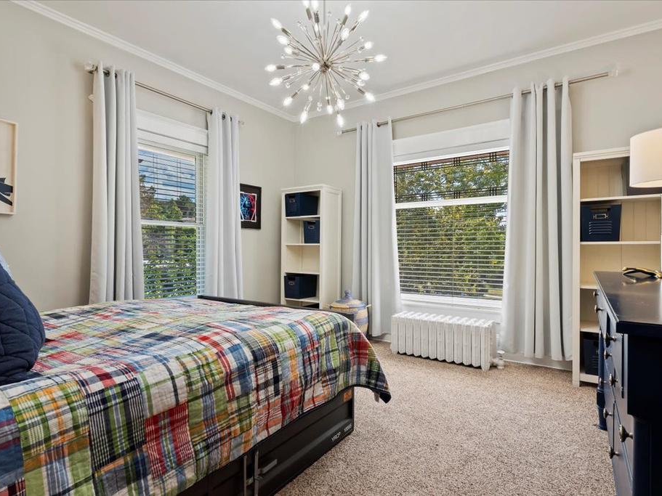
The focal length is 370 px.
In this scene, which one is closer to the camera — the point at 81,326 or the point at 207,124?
the point at 81,326

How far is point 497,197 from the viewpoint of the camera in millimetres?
3477

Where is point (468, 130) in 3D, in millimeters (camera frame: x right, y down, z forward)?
(1334, -1142, 3542)

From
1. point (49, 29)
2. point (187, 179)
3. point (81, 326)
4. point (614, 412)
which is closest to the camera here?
point (614, 412)

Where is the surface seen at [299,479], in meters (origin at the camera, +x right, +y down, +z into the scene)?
(-0.14, 1.05, 1.68)

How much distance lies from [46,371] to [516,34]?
354 centimetres

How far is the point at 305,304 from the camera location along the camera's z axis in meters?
4.37

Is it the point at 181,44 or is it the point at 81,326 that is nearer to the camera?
the point at 81,326

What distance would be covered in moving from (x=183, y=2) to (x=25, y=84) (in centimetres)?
120

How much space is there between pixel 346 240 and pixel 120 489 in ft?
11.5

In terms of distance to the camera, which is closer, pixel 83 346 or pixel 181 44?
pixel 83 346

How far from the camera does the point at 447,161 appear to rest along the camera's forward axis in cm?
375

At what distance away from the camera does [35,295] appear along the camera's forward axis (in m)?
2.63

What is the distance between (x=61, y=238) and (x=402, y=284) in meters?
3.05

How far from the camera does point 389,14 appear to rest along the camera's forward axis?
105 inches

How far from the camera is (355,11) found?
2653 millimetres

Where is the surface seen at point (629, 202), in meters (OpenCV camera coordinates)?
(2.36, -0.36, 2.84)

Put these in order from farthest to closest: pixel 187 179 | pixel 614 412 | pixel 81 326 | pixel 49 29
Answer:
1. pixel 187 179
2. pixel 49 29
3. pixel 81 326
4. pixel 614 412

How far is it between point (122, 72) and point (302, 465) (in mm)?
3076

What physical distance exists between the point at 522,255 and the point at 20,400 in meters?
3.38

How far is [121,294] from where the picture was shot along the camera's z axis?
2.88m

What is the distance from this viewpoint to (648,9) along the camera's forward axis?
2.54m

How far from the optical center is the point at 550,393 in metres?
2.61
